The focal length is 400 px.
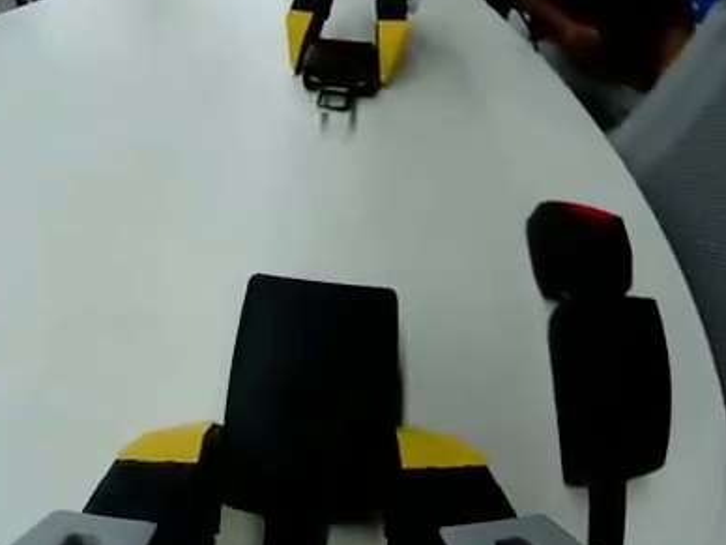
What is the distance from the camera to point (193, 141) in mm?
207

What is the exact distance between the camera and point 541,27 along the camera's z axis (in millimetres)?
769

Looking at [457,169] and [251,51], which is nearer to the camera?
[457,169]

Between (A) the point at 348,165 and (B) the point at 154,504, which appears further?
(A) the point at 348,165

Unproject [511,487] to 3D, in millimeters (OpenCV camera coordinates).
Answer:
(59, 81, 127)

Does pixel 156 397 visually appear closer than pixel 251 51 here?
Yes

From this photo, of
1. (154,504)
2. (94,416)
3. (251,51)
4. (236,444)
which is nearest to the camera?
(154,504)

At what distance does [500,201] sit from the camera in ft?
0.688

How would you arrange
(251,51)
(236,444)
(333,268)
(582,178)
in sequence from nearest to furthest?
(236,444)
(333,268)
(582,178)
(251,51)

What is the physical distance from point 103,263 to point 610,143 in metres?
0.369

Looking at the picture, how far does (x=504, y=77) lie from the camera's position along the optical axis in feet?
1.002

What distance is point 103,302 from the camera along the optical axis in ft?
0.468

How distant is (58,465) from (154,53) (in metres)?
0.324

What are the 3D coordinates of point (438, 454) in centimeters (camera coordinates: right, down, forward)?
(2.1, 4.6, 9.3)

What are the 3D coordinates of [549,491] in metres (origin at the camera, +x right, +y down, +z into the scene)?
(0.076, 0.085, 0.126)

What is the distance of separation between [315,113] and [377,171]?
0.208ft

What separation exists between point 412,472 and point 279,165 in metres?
0.166

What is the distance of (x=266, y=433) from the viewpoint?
0.097 meters

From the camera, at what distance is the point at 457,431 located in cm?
13.7

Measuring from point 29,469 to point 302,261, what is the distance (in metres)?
0.147

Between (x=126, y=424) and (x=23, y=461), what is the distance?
5.1cm

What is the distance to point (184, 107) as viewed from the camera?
0.225 m

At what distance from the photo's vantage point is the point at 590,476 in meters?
0.115
